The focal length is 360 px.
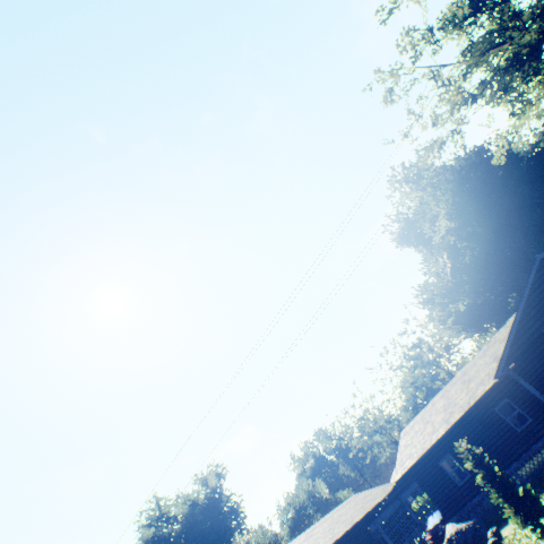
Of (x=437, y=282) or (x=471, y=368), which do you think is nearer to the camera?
(x=471, y=368)

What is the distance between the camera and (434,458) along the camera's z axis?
2322cm

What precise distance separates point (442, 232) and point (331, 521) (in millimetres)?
29419

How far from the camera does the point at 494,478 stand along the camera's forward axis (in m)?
14.1

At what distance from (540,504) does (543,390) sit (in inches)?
362

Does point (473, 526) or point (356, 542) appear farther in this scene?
point (356, 542)

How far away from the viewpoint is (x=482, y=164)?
42.3 m

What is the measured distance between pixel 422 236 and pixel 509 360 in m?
29.0

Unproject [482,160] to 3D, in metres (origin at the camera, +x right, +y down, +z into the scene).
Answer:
(25.21, -13.39, 42.94)

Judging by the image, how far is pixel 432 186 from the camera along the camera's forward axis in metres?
40.1

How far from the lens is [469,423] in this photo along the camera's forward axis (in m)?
22.3

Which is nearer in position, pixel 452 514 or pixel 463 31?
pixel 463 31

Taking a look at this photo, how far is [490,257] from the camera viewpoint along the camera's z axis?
118 ft

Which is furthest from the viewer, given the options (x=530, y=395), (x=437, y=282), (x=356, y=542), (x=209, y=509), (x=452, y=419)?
(x=209, y=509)

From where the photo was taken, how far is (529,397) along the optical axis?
20570mm

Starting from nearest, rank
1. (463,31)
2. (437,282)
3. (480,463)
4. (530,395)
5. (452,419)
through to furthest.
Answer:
1. (480,463)
2. (463,31)
3. (530,395)
4. (452,419)
5. (437,282)

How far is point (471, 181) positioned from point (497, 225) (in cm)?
904

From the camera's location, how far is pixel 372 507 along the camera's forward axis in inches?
1197

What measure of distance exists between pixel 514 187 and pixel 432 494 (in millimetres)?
37132

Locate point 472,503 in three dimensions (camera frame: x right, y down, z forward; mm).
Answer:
(12104, 13956, 21704)

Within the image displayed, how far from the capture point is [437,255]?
39.5 m

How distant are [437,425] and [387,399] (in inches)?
2086

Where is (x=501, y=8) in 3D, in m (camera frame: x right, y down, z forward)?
(10.80, -12.36, 16.84)
